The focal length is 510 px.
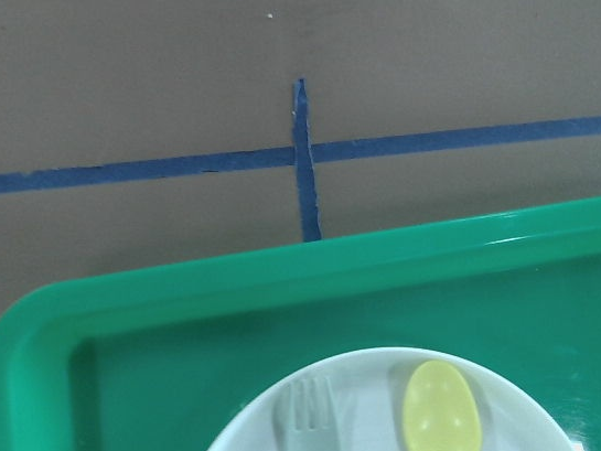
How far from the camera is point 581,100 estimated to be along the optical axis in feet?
0.90

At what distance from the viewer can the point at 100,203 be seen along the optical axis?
252 mm

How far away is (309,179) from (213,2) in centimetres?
10.7

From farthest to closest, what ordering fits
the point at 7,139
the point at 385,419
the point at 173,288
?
the point at 7,139
the point at 385,419
the point at 173,288

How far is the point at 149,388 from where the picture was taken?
23.2 centimetres

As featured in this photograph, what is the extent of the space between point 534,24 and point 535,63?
2.2 cm

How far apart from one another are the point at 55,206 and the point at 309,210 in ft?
0.41

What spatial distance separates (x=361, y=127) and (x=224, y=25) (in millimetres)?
89

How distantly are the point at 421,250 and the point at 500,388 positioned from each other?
0.237 feet

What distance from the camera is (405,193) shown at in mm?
260

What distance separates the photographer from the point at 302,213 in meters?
0.26

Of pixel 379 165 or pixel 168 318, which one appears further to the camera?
pixel 379 165

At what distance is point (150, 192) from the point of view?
25.3cm

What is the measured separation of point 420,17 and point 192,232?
16.6 cm

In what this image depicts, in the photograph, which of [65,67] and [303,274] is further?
[65,67]

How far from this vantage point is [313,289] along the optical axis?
236 millimetres

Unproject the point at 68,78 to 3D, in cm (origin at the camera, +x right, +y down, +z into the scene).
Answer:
(-11.7, -7.4, 26.1)

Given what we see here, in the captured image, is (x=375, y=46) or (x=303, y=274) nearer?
(x=303, y=274)

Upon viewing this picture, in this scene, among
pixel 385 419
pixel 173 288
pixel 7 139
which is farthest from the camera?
pixel 7 139

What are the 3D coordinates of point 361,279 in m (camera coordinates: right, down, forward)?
(0.028, 0.025, 0.236)

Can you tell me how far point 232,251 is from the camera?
9.86 inches

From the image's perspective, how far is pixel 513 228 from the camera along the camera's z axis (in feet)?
0.73

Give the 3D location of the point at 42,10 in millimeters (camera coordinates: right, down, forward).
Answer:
(-133, -111, 266)
